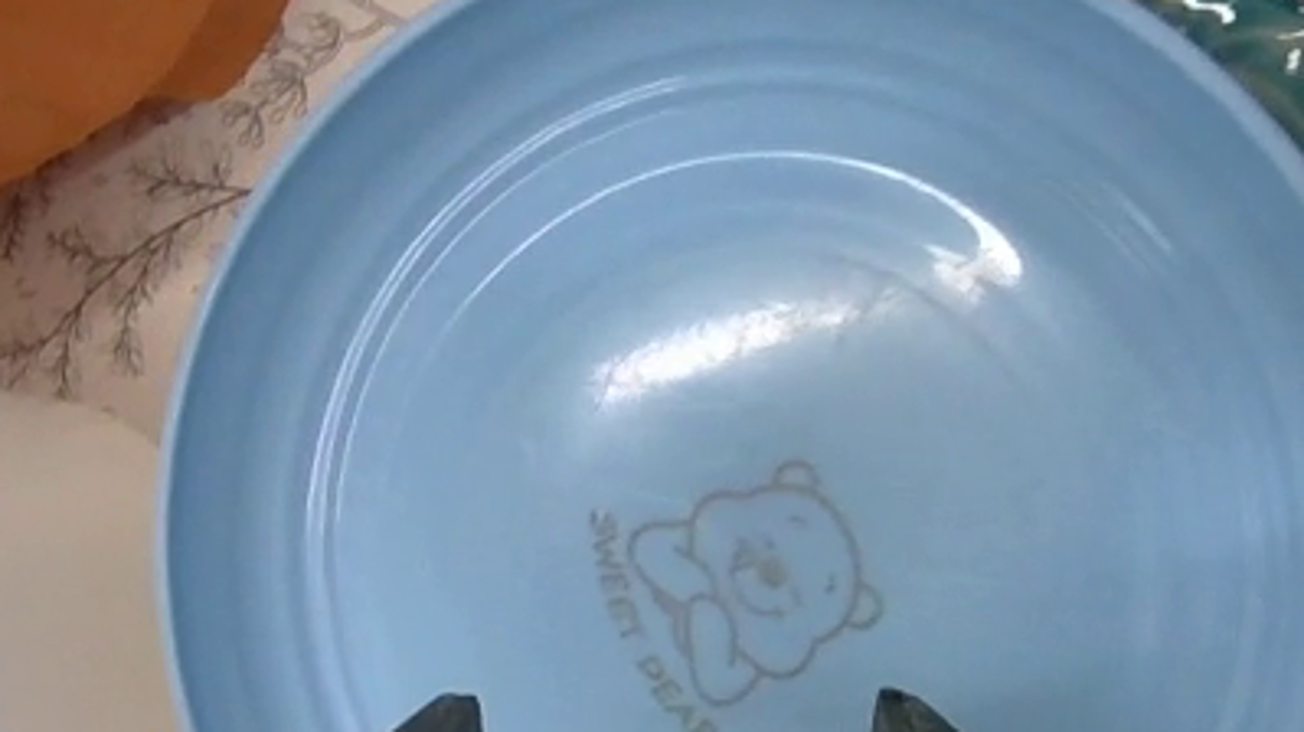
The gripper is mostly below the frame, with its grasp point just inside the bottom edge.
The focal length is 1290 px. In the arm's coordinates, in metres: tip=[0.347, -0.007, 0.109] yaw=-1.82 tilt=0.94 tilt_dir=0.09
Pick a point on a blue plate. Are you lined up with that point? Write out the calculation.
Blue plate: at (792, 308)
Spot straight below the gripper: (855, 673)
Error right in the picture ≈ -0.009 m
Error up in the picture ≈ 0.060 m
Picture right, in the arm's axes = (cos(yaw), sin(yaw)) = (cos(-1.82), sin(-1.82)) = (-0.247, -0.969)
Picture up, in the arm's axes = (-sin(yaw), cos(yaw)) = (0.969, -0.247)
Move = error right * picture right + error up * picture up = -0.009 * (-0.247, -0.969) + 0.060 * (0.969, -0.247) = (0.060, -0.006) m
Target = tip + move = (0.347, -0.007) + (0.060, -0.006) = (0.407, -0.013) m
Distance to move = sqrt(0.060^2 + (-0.006)^2) = 0.060 m
Lined up (within 0.02 m)? 0.060 >= 0.02, so no
